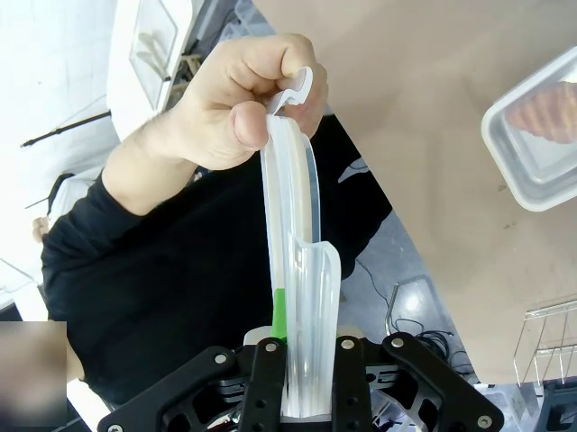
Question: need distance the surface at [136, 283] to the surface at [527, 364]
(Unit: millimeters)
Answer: 665 mm

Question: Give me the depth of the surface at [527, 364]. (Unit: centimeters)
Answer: 42.0 cm

